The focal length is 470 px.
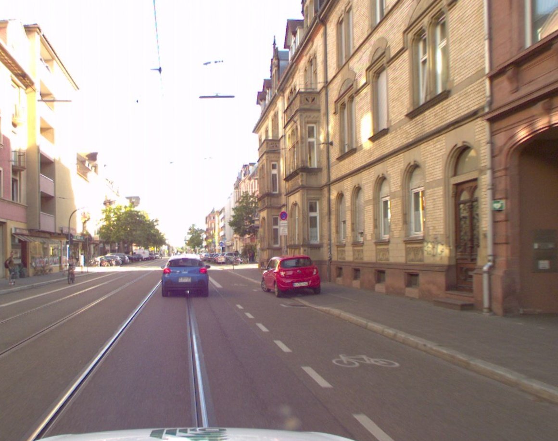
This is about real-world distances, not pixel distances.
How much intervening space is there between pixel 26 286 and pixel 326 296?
1524 cm

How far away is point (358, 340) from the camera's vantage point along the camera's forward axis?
28.3 feet

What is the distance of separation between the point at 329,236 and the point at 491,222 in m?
11.5

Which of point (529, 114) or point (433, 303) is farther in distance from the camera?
point (433, 303)

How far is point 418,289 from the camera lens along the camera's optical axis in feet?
47.9

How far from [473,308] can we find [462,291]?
0.75 metres

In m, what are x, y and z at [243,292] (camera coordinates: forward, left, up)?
(18.75, 1.58, -2.86)

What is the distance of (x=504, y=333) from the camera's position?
882 cm

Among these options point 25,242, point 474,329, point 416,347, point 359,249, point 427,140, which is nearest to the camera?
point 416,347

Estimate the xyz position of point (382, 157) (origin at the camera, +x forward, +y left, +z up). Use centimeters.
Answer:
(1707, -325, 207)

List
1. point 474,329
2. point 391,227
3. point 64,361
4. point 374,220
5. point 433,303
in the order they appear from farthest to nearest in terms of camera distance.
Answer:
1. point 374,220
2. point 391,227
3. point 433,303
4. point 474,329
5. point 64,361

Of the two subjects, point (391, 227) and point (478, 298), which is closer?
point (478, 298)

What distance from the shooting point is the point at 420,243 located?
14.8 metres

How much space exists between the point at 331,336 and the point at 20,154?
2845cm

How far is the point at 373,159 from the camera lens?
18069mm

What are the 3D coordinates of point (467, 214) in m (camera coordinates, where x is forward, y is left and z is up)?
(13.18, -4.58, 0.10)

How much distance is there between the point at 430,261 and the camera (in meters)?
14.2

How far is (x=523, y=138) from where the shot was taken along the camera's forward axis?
1086 centimetres

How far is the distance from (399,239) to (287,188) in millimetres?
11127

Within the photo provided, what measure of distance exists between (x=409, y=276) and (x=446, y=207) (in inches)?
110

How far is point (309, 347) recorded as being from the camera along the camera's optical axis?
25.3 feet

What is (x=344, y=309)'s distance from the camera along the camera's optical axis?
41.0ft

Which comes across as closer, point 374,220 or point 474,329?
point 474,329
